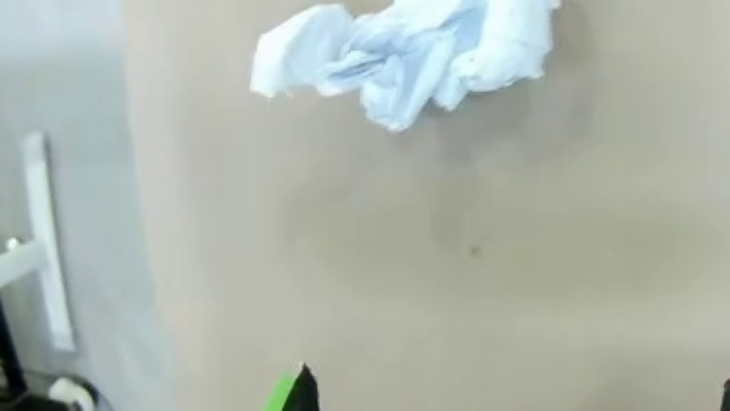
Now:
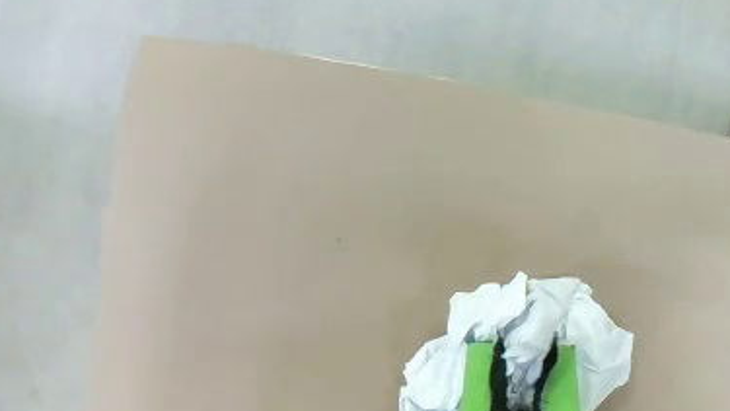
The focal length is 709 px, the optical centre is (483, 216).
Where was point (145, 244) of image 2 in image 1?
[155, 12]
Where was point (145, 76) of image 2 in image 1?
out of view
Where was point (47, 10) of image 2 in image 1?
out of view
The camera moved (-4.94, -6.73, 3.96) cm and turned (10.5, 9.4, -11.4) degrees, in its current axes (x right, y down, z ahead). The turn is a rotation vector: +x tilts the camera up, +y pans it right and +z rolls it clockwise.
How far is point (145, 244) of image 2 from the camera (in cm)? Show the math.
In image 1: (155, 12)
Lens distortion: too large to triangulate
Depth by eye ≈ 18.5 cm
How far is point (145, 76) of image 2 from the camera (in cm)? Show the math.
In image 1: out of view, so can't triangulate
Depth by eye ≈ 18.3 cm
